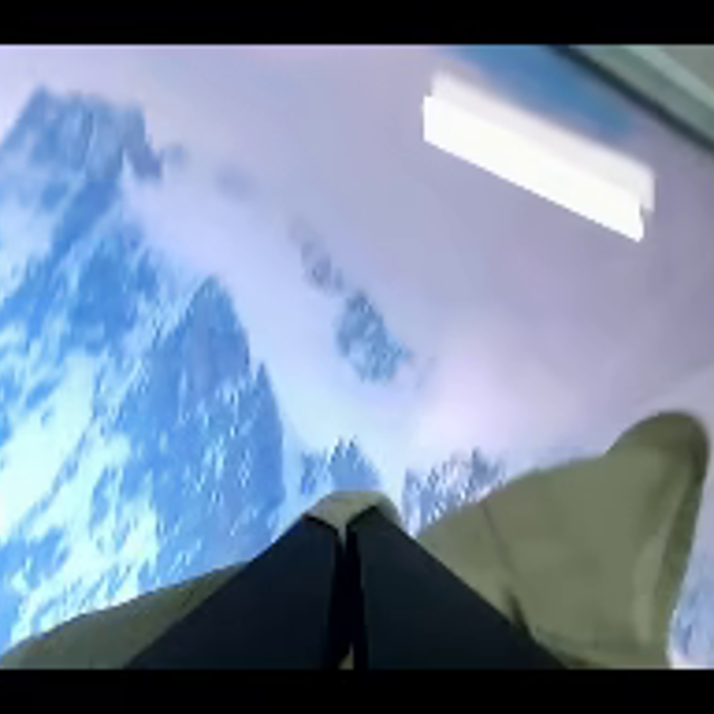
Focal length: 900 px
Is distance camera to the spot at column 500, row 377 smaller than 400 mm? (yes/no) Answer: no
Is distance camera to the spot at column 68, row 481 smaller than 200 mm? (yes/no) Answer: no
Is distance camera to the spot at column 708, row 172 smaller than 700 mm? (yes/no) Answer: no
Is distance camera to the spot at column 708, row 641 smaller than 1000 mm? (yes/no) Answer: yes
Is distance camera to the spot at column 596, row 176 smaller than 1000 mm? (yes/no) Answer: yes
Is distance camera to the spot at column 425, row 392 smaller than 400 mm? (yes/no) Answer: no
